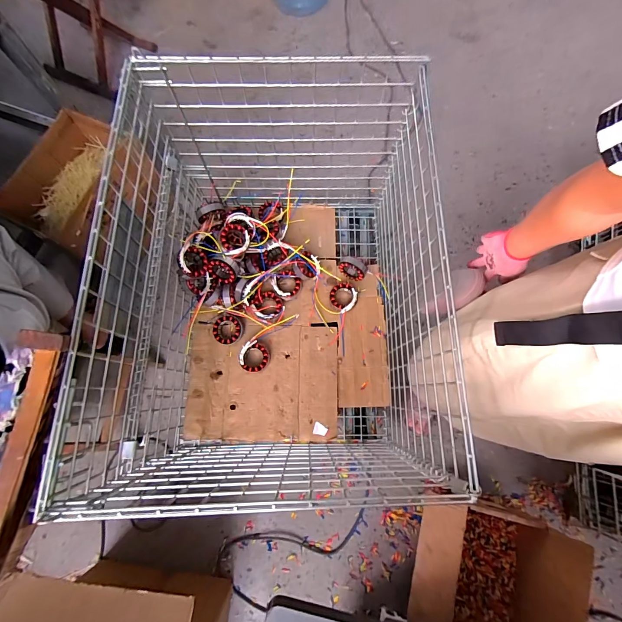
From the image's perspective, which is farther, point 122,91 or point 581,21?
point 581,21

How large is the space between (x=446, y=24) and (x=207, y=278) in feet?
5.04

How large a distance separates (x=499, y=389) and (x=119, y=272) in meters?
0.69

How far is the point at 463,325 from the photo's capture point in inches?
22.05

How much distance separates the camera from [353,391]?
0.94 m

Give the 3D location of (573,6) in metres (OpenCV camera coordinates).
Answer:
(1.162, -1.346, 1.440)

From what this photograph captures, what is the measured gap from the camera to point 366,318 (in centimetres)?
98.8

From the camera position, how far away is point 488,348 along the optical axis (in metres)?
0.47

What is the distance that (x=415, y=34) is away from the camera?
4.677ft

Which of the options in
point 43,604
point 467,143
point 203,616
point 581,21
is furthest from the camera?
point 581,21

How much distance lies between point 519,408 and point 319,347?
22.74 inches

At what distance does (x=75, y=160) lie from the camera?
3.341 feet

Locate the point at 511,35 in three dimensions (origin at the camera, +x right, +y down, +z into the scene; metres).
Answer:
(0.867, -1.194, 1.410)

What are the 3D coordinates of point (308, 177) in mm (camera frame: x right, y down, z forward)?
(-7, -387, 945)

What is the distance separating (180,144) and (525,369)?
0.88 metres

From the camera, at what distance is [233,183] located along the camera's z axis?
961 mm

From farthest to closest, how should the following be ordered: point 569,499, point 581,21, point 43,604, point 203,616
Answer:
point 581,21 > point 569,499 > point 203,616 > point 43,604

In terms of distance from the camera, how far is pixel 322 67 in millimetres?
637

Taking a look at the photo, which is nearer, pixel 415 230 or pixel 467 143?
pixel 415 230

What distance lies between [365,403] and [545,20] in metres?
1.84

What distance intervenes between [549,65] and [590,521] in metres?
1.70

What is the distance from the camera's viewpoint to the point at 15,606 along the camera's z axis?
0.57 metres
